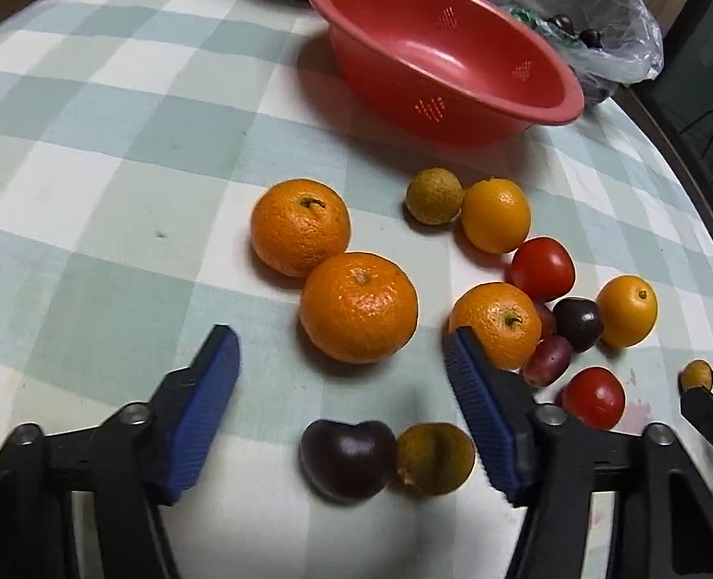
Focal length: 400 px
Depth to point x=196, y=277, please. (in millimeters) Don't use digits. one hundred forty-seven millimetres
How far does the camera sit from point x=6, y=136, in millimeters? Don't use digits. one hundred forty-two millimetres
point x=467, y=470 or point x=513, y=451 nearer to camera point x=513, y=451
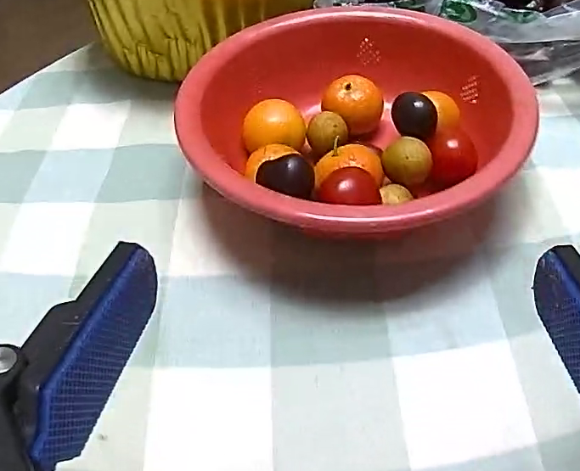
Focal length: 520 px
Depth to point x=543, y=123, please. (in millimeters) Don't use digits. three hundred twenty-six millimetres
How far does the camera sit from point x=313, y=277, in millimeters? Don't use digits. two hundred sixty-four millimetres
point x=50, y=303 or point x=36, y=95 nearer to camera point x=50, y=303
